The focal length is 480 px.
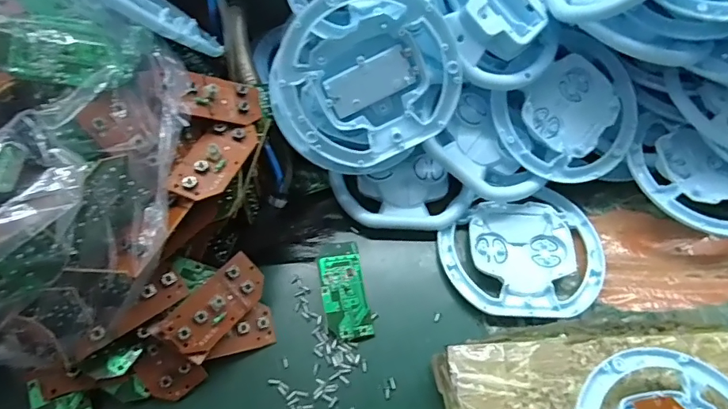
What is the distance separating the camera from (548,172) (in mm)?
327

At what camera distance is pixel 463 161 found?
321 mm

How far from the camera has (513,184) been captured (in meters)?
0.336

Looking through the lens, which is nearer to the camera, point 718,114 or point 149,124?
point 149,124

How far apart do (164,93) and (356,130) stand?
112 mm

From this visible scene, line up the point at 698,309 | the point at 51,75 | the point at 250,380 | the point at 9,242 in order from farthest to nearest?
1. the point at 698,309
2. the point at 250,380
3. the point at 51,75
4. the point at 9,242

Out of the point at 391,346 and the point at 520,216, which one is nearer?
the point at 391,346

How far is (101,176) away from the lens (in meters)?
0.227

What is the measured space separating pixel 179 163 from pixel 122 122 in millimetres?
35

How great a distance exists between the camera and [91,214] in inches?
8.98

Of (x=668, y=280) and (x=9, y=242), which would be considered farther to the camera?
(x=668, y=280)

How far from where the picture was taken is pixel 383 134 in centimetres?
30.2

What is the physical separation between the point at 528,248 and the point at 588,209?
6.1 centimetres

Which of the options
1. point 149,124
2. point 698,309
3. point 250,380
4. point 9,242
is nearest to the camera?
point 9,242

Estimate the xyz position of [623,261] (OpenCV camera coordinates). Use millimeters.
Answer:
(175, 38, 330)

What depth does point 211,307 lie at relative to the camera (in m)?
0.271

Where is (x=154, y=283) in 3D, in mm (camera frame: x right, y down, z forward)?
(-114, 43, 261)

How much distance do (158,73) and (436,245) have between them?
19.9 cm

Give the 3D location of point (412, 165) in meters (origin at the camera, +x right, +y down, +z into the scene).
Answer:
(0.034, -0.028, 0.343)

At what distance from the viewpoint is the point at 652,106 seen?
354mm

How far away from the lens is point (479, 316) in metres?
0.308

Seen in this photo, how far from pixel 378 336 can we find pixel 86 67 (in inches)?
8.57

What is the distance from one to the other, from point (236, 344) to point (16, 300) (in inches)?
4.52
